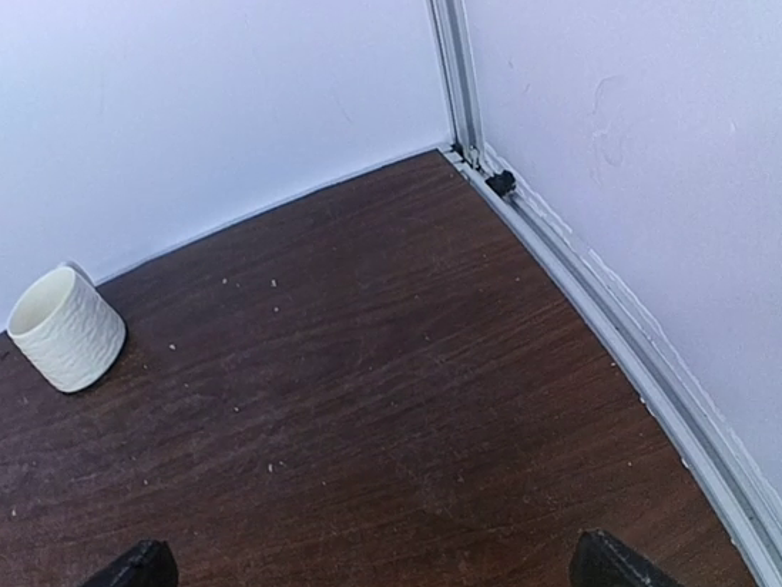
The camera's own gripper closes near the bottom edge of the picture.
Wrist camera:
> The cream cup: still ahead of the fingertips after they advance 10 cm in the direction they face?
yes
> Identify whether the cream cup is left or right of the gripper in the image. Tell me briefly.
From what I can see, left.
